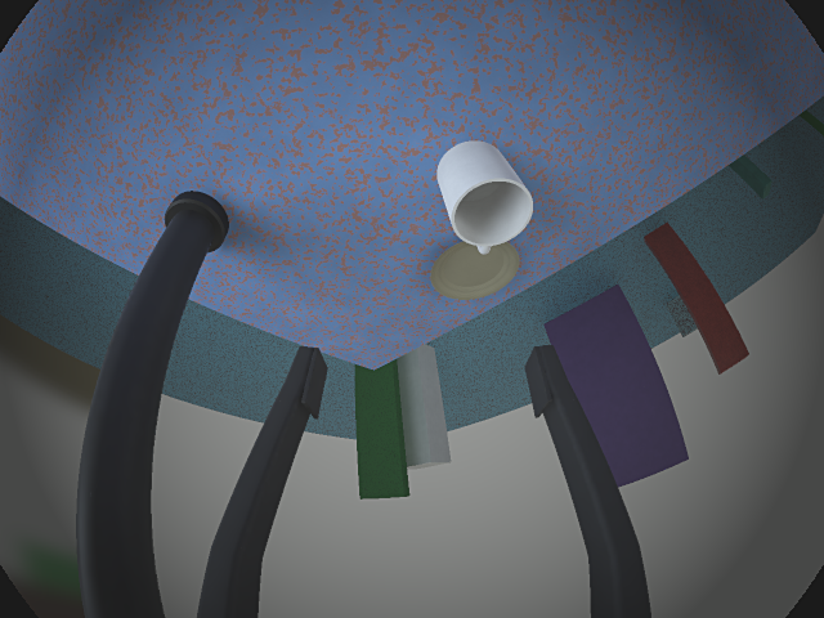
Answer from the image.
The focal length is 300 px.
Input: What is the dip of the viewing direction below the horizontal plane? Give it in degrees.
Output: 35
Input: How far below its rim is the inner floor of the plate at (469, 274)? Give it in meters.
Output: 0.010
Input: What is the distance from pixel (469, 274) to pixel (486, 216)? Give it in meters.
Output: 0.143
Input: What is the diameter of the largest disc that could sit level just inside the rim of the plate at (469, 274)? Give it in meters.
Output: 0.133
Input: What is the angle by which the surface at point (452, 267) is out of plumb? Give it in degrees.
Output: 89
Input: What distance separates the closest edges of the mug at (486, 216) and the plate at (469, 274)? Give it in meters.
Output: 0.024
